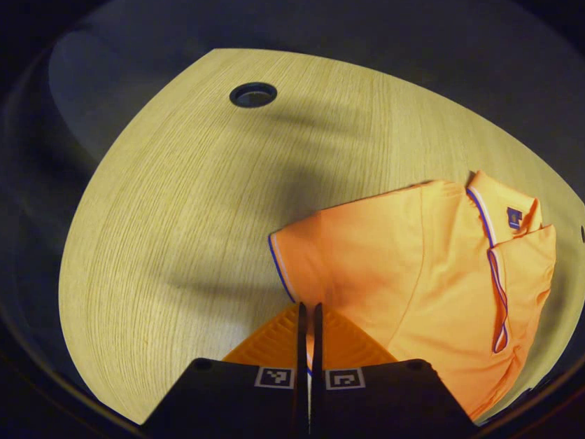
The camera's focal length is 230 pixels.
depth order the surface at (383, 299) vs the wooden table at (177, 189) - farther = wooden table at (177, 189)
lens-to-surface at (316, 203) distance (inches) = 7.5
sensor-to-orange shirt at (422, 266) distance (inches) = 6.7
distance camera to the surface at (431, 227) (inches) = 7.2
closer one (the surface at (220, 182), the surface at (404, 117)) = surface at (220, 182)
the surface at (315, 248) distance from lens (inches) = 6.8
